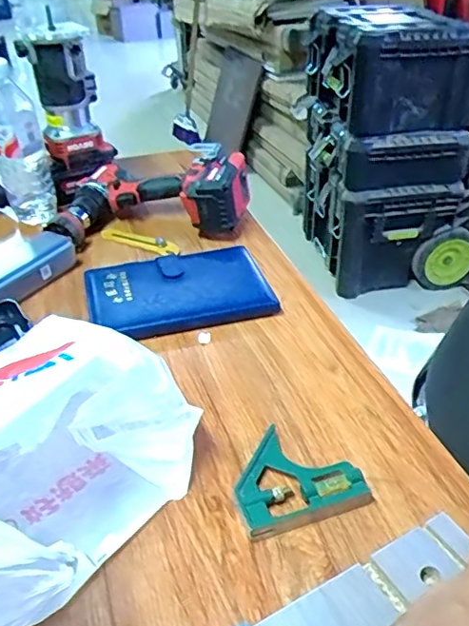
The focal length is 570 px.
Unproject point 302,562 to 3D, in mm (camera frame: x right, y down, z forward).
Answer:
(50, 182, 408)

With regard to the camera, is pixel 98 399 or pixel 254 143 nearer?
pixel 98 399

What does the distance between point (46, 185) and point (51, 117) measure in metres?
0.103

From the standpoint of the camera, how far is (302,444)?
1.642 ft

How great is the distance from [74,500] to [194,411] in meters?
0.120

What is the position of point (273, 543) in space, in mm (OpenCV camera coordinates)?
(29, 173, 422)

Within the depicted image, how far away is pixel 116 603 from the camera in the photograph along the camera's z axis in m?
0.387

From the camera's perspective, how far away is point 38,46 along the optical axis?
2.598ft

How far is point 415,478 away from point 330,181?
151.8cm

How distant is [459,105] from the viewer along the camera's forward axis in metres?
1.627

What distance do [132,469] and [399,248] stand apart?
5.077ft

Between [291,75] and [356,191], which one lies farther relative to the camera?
[291,75]

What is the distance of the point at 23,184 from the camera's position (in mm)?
825

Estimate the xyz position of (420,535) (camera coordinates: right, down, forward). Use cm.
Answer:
(13.4, 16.0, 40.4)

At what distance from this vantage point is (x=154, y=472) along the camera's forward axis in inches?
18.12

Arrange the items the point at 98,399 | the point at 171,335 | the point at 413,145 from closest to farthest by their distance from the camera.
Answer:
the point at 98,399 < the point at 171,335 < the point at 413,145

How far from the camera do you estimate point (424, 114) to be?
1.644m

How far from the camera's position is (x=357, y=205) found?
5.684ft

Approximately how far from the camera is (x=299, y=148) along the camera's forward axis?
8.503ft

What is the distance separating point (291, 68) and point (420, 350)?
4.991 feet

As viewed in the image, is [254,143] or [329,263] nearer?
[329,263]

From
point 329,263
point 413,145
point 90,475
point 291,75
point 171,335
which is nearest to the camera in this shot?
point 90,475

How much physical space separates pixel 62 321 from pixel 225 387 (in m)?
0.171
